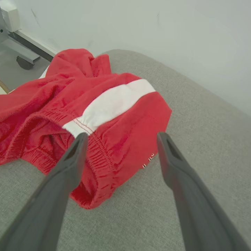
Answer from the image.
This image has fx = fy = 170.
Depth to the caster at pixel (x=25, y=63), please.
71.6 centimetres
Given the point at (x=167, y=78) and the point at (x=54, y=68), return the one farther from the camera.
The point at (x=167, y=78)
Say how far the point at (x=210, y=50) is from the caster at pixel (x=25, y=63).
71.1 centimetres
Which object lies further away from the lens, the point at (x=225, y=92) or the point at (x=92, y=102)?
The point at (x=225, y=92)
The point at (x=210, y=50) and the point at (x=129, y=86): which is further from the camera?
The point at (x=210, y=50)
Depth to the point at (x=49, y=95), please.
17.9 centimetres
Tell me the distance between the point at (x=129, y=86) and the point at (x=92, y=102).
4.8 centimetres
